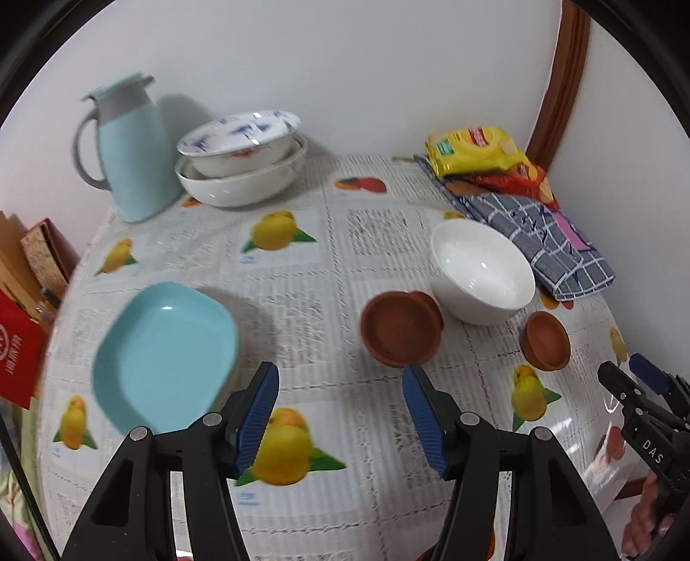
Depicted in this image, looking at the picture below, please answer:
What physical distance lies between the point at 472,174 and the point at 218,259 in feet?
1.425

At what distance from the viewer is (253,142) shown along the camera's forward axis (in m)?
0.368

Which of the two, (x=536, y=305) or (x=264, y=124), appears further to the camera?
(x=264, y=124)

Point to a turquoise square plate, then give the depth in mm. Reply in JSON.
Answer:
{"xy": [164, 354], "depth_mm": 201}

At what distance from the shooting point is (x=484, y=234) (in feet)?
0.865

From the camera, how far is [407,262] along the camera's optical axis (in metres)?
0.296

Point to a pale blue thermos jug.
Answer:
[125, 147]

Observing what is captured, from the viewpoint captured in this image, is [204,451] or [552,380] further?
[552,380]

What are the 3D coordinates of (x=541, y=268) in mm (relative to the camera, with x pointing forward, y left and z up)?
(242, -233, 37)

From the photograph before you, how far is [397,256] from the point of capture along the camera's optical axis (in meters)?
0.300

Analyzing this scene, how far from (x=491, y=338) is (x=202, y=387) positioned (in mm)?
281

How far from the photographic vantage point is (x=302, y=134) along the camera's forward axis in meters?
0.413

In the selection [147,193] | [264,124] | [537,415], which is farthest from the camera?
[264,124]

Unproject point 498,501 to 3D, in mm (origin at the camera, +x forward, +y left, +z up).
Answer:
(150, -138, -175)

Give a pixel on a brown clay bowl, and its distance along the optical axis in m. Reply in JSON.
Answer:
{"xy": [399, 328], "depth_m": 0.238}

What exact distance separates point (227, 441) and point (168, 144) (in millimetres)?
437

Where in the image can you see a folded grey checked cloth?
[539, 242]

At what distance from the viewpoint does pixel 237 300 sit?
9.92 inches

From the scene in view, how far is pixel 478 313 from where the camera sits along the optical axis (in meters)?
0.208

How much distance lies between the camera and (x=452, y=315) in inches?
10.16

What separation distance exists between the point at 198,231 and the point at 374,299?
248mm

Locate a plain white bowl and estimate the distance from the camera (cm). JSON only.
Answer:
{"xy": [481, 272], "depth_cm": 27.3}
